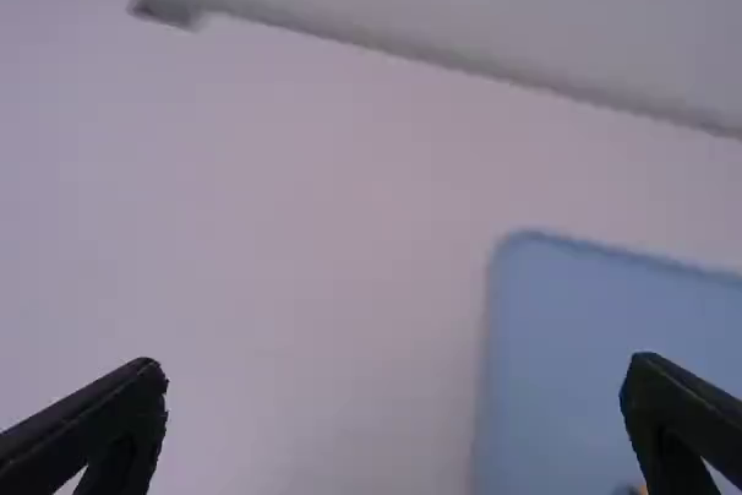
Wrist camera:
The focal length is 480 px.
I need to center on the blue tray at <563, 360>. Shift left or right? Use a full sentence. Horizontally, the blue tray at <563, 360> is offset from the gripper to the right.
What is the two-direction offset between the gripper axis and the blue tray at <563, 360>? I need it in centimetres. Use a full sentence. The sideways and vertical offset from the gripper's axis to the blue tray at <563, 360> is 12.4cm right and 18.3cm down.
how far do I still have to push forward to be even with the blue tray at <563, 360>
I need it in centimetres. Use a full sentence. Along the tool axis, the blue tray at <563, 360> sits beyond the tool tip by 19.8cm.
